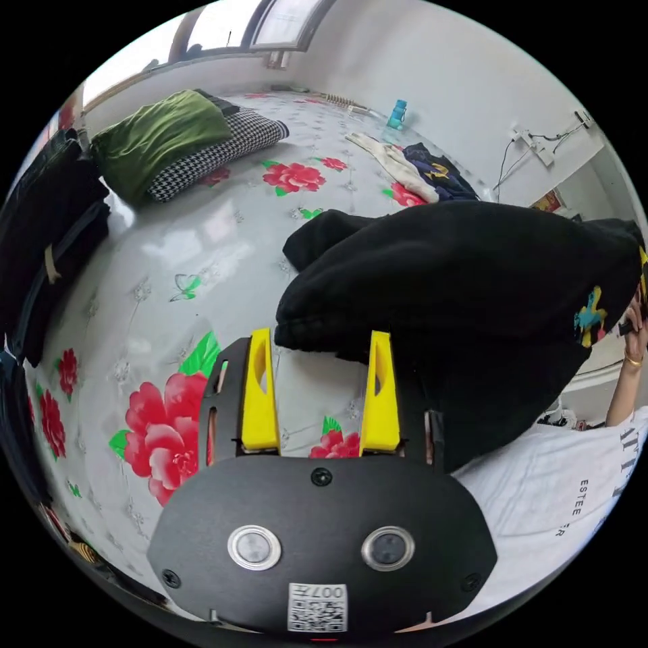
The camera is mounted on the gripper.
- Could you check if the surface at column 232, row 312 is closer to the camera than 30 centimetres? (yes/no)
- yes
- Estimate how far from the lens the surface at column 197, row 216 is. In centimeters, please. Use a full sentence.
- Seen from the camera, the surface at column 197, row 216 lies at a depth of 25.6 centimetres.
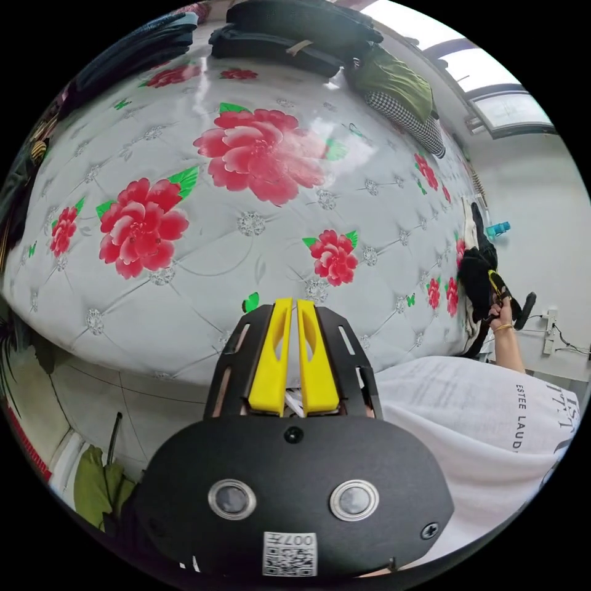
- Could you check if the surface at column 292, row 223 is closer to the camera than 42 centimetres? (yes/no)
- yes
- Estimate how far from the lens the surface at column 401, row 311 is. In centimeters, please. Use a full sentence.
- Seen from the camera, the surface at column 401, row 311 lies at a depth of 30.8 centimetres.
